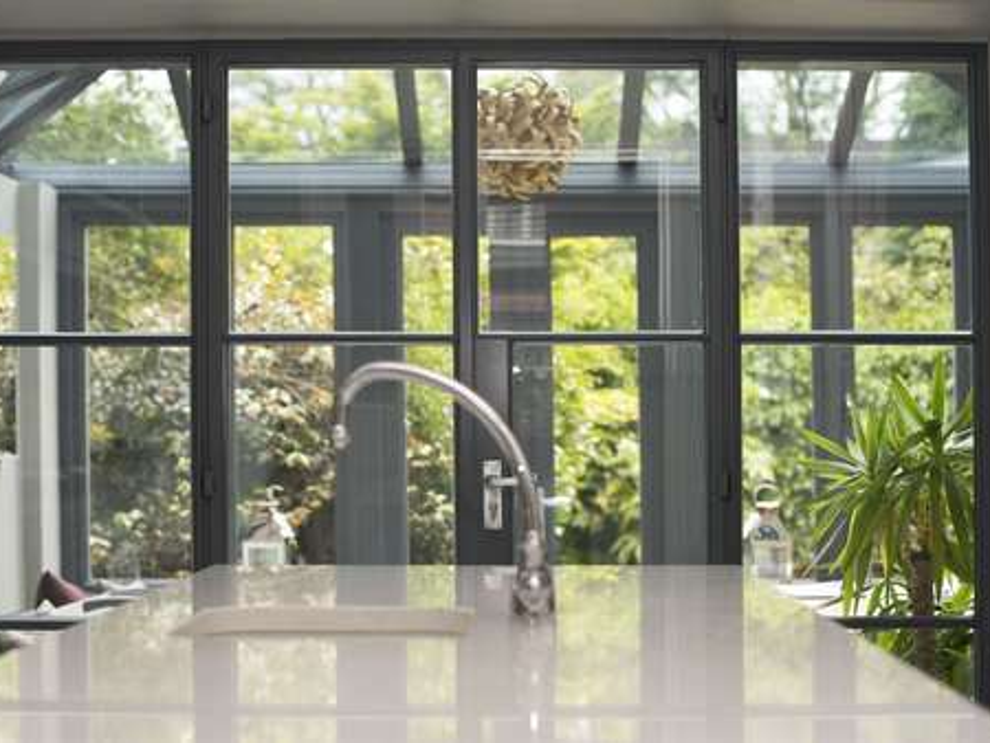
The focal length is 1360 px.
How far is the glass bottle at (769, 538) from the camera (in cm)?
421.9
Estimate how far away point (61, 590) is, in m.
4.21
